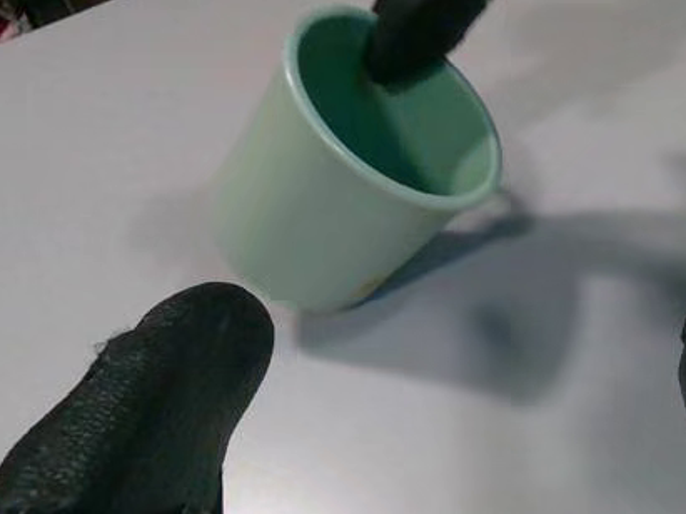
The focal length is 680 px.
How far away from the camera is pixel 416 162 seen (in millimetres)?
271

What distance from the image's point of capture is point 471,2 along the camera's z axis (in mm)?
213

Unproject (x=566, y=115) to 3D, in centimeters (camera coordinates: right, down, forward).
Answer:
(11.1, -7.0, 32.9)

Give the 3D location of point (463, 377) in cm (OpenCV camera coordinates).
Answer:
(4.1, 4.2, 22.9)

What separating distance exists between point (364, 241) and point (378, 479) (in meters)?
0.075

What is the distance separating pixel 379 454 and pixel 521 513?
47mm

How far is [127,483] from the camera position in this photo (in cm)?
6.5

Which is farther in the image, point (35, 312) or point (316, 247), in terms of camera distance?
point (35, 312)

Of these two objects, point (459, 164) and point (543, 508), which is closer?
point (543, 508)

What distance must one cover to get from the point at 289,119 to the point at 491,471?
123 mm

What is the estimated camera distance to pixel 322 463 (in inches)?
8.50

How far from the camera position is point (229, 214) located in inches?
9.56

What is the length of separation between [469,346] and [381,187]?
74 mm

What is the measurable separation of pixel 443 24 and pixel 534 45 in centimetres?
18.5

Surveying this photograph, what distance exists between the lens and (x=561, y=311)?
24.2cm

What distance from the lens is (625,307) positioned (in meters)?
0.238

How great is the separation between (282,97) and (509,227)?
119mm

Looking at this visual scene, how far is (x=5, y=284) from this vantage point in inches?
12.78

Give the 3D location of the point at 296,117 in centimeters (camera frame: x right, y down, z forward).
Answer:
(-1.3, -4.0, 20.0)

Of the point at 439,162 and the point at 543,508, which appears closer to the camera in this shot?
the point at 543,508

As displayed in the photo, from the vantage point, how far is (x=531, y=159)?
30.9cm
